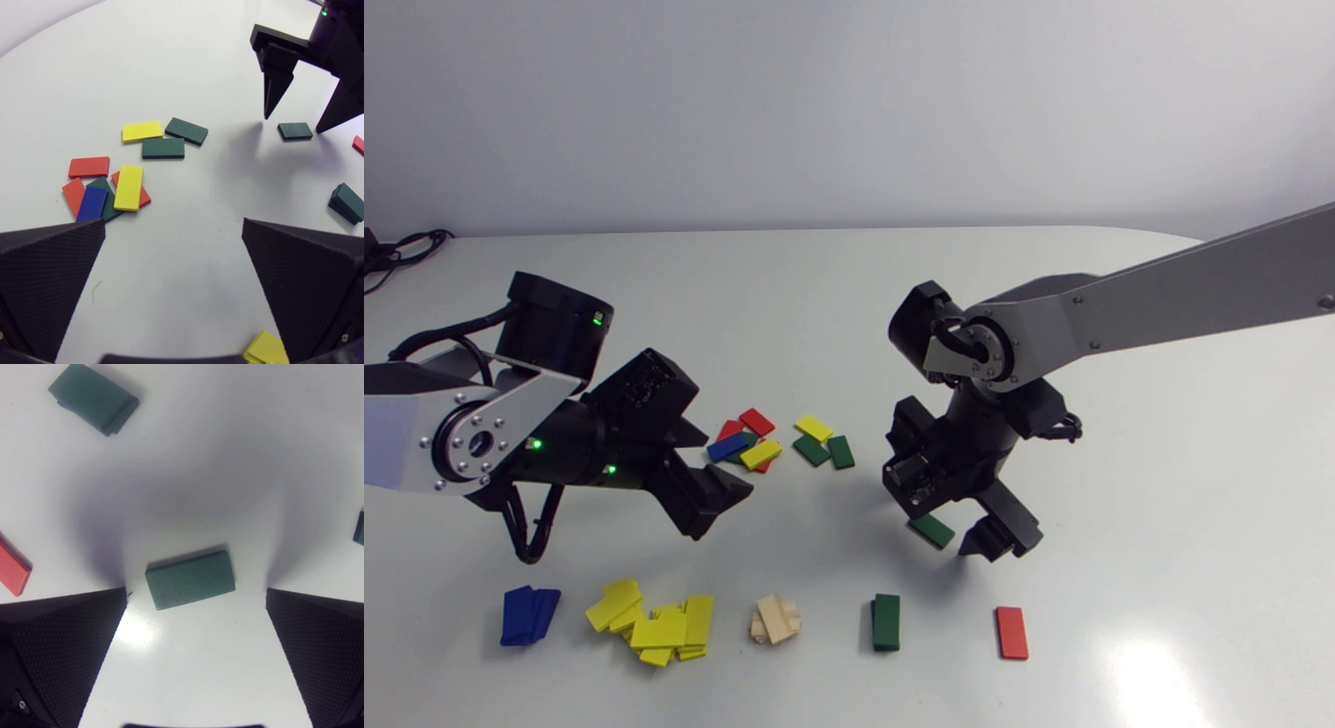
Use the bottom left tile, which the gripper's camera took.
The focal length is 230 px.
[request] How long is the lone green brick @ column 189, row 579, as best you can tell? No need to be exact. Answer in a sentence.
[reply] It's about 4 cm long.
